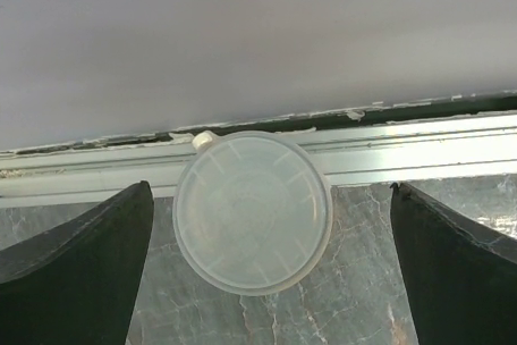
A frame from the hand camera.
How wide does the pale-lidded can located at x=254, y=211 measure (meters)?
0.065 m
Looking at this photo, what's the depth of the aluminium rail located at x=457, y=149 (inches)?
13.7 in
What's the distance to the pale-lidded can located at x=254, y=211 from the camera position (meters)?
0.177 m
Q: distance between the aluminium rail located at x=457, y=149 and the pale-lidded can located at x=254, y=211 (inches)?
9.0 in
